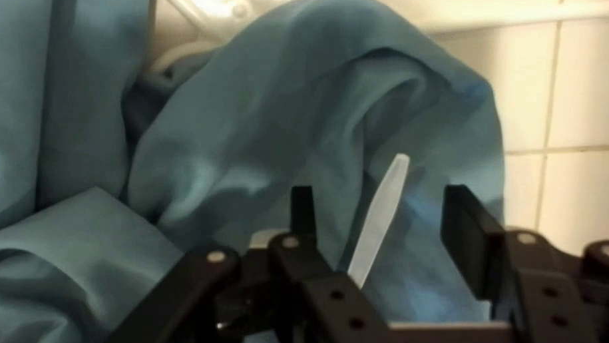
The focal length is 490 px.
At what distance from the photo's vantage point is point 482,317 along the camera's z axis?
7.68 inches

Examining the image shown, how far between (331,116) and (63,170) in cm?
10.0

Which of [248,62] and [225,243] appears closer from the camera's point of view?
[248,62]

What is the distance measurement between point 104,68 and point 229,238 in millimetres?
81

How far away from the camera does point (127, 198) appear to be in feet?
0.571

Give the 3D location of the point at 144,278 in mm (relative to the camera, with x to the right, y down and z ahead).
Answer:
(-52, 35, 159)

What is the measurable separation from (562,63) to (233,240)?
0.555ft

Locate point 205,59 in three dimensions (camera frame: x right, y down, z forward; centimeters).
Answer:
(-3.7, -4.2, 18.2)

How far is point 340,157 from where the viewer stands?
198mm

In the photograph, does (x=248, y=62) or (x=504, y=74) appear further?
(x=504, y=74)

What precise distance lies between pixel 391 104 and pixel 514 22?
0.078 metres

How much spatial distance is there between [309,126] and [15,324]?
124mm

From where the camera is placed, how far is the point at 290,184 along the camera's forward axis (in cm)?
20.9

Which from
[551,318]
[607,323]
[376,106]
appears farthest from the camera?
[376,106]

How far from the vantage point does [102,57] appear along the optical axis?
0.531 ft

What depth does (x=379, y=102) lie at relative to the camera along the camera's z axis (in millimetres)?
184

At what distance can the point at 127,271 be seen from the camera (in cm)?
15.8

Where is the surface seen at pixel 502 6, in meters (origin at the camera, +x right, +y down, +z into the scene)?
(0.087, -0.072, 0.213)

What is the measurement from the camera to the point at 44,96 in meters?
0.152

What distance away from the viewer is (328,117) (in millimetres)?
196

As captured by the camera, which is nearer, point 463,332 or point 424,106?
point 463,332

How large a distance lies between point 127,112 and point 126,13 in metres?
0.035

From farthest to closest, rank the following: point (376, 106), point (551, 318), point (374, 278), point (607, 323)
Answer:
1. point (374, 278)
2. point (376, 106)
3. point (607, 323)
4. point (551, 318)
